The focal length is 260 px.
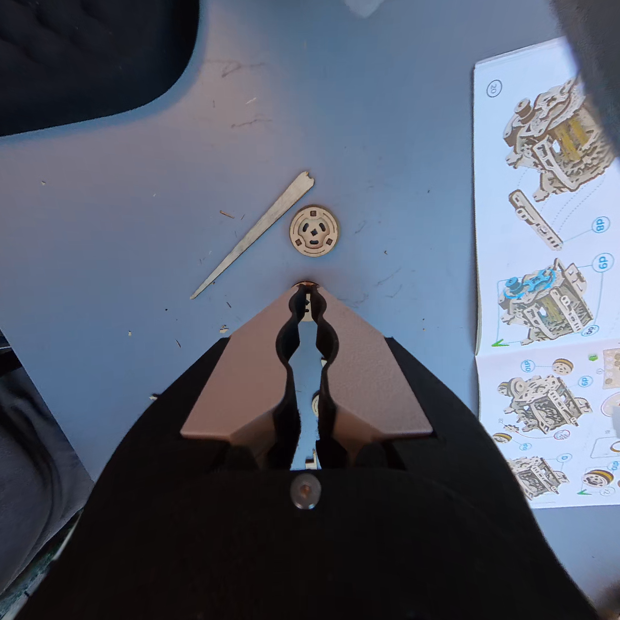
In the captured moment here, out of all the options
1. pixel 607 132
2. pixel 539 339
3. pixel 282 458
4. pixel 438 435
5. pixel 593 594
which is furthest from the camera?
pixel 593 594

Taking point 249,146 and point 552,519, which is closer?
point 249,146

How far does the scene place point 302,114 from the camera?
0.425ft

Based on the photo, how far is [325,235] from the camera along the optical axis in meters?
0.145

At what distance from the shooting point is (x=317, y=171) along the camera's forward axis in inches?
5.44

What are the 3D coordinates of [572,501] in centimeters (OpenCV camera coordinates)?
(20.8, 15.2, 20.6)

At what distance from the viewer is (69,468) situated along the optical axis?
251 millimetres

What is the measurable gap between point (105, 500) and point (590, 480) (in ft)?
1.007

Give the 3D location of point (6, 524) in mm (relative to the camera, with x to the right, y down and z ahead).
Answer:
(-231, 163, 198)

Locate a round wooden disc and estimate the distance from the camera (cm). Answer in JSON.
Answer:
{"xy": [314, 231], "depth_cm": 14.5}

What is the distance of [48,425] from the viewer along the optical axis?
0.233 meters

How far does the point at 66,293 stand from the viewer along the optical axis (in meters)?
0.176

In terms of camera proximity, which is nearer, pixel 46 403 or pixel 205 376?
pixel 205 376

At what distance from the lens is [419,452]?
0.060 metres

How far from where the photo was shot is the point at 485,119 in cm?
12.4

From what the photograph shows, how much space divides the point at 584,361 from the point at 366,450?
187 mm

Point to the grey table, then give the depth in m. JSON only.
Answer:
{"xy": [386, 168], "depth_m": 0.135}

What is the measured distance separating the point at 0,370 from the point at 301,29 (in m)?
0.305

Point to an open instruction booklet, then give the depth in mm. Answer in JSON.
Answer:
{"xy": [536, 302], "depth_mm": 150}
